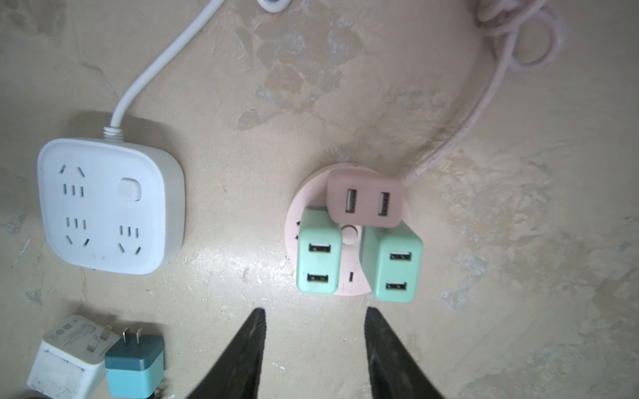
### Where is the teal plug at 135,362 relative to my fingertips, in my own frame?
left 165 mm; down 134 mm; forward 60 mm

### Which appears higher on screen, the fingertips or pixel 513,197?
pixel 513,197

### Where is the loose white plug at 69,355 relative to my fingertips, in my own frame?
left 219 mm; down 122 mm; forward 60 mm

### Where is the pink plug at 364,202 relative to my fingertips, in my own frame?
right 28 mm; up 30 mm; forward 46 mm

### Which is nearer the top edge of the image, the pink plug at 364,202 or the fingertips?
the pink plug at 364,202

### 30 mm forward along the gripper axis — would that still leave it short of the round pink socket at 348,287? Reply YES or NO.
YES

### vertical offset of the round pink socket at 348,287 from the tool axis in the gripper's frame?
down 57 mm

